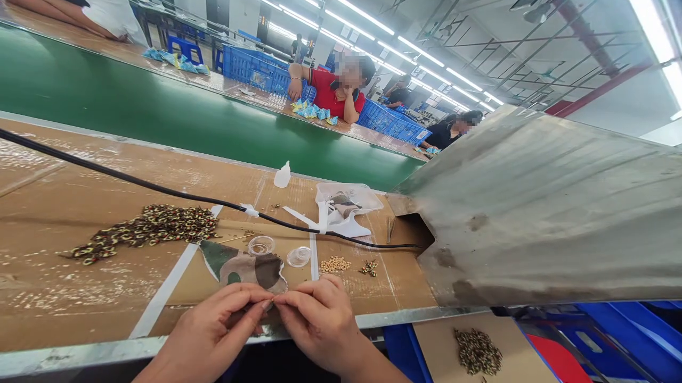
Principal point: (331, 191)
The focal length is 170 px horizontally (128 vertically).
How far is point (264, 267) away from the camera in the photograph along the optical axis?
0.869 feet

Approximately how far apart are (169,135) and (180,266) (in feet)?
3.005

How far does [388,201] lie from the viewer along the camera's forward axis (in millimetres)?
576

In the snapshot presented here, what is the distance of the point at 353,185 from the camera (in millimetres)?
490

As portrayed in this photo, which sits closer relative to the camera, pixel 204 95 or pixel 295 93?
pixel 204 95

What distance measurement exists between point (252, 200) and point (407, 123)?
1.523 metres

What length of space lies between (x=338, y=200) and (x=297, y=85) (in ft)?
3.414

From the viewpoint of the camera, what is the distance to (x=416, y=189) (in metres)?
0.484

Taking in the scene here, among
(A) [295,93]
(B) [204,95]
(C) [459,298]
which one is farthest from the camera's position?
(A) [295,93]

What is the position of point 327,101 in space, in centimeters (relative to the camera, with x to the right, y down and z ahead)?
(-3.0, -81.6, 115.4)

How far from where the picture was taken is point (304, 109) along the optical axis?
946 mm

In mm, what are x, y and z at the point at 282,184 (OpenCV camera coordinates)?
(-120, -22, 414)

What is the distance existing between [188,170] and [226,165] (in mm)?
75

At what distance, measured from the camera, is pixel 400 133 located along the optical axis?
57.85 inches

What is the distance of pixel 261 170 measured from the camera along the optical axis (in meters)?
0.446

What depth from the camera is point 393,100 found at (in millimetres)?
3207

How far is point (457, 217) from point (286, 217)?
1.205 ft

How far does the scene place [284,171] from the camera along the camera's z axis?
391 millimetres

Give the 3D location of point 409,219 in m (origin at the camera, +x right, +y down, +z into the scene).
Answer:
(0.240, 0.117, 0.524)

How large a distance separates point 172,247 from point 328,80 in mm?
1394

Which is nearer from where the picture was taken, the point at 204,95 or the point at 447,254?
the point at 447,254

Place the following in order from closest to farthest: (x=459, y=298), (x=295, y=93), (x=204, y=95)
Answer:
(x=459, y=298) → (x=204, y=95) → (x=295, y=93)

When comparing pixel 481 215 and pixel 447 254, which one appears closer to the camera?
pixel 481 215
